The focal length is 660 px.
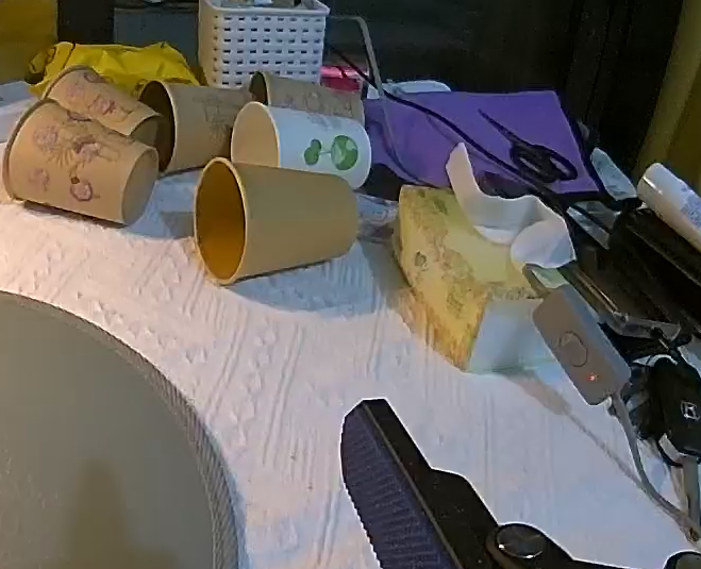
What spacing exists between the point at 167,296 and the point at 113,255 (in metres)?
0.051

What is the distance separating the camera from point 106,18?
551 mm

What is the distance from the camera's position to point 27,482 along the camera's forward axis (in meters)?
0.231

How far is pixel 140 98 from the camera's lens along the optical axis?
0.465 metres

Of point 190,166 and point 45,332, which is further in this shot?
point 190,166

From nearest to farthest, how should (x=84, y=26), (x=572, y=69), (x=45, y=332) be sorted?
(x=45, y=332)
(x=84, y=26)
(x=572, y=69)

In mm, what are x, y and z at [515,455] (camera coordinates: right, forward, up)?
(83, 305, -81)

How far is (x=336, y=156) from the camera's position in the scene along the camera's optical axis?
1.454ft

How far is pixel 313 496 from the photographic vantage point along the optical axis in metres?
0.267

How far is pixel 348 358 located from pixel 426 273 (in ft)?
0.224

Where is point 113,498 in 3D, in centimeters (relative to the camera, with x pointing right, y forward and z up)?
(-8.9, 23.8, -8.6)

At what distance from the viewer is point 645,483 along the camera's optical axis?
303 mm

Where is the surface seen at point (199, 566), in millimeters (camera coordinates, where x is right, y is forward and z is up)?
(-51, 225, -106)

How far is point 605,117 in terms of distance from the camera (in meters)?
1.085

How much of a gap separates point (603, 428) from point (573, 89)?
0.892 metres

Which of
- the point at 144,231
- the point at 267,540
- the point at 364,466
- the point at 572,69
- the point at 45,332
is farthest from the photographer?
the point at 572,69

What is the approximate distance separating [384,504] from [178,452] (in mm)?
184

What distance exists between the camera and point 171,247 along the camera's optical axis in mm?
392

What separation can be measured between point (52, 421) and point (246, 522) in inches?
3.77

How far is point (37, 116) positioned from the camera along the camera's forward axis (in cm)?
37.0

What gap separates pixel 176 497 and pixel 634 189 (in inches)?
17.36

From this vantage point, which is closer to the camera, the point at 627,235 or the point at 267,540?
the point at 267,540
